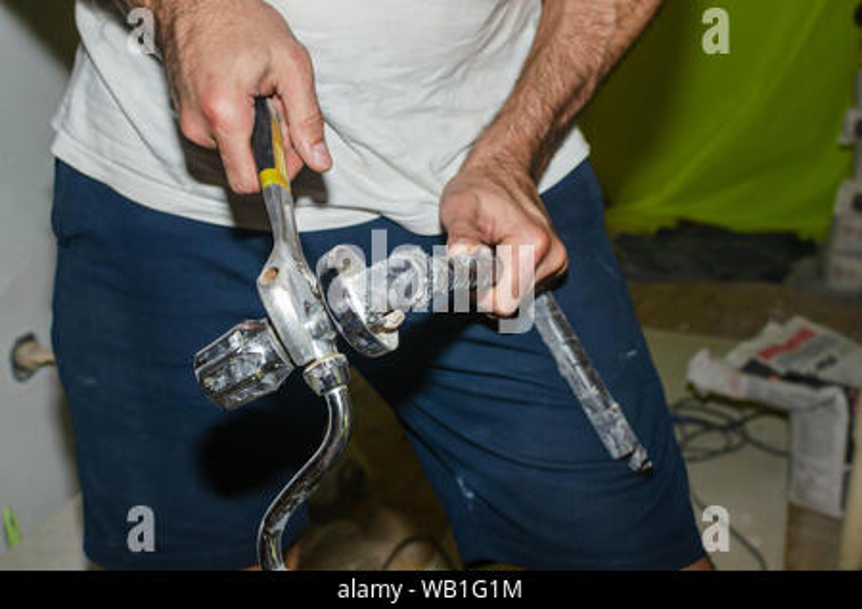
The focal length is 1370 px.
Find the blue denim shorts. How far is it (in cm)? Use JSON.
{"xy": [431, 385], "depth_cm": 118.2}
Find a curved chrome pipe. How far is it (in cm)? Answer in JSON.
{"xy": [305, 479], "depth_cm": 91.9}
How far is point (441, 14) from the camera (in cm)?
105.8
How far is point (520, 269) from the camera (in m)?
0.990
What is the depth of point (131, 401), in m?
1.178
